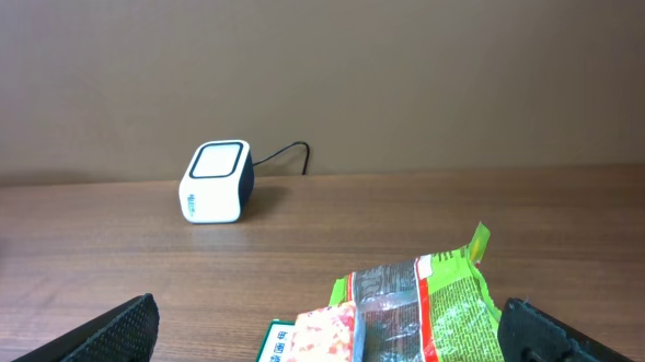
Operator: Which has more distance from the camera: the surface at 118,199 or the surface at 280,20?
Robot: the surface at 118,199
Operator: Tell which is farther away: the surface at 479,290 or the surface at 631,61.
Robot: the surface at 631,61
Operator: How far does the camera sit from the surface at 621,243? Roughly is fine.
Robot: 39 cm
Operator: For this image, determine the depth of the surface at 396,170. Roughly is fine.
Robot: 63 cm
Operator: Now find how far the surface at 621,243 is from the surface at 280,20. Roughly is fine.
Robot: 53 cm
Operator: what is distance between the surface at 33,317 and the surface at 118,199
Roughly is fine.
Robot: 28 cm
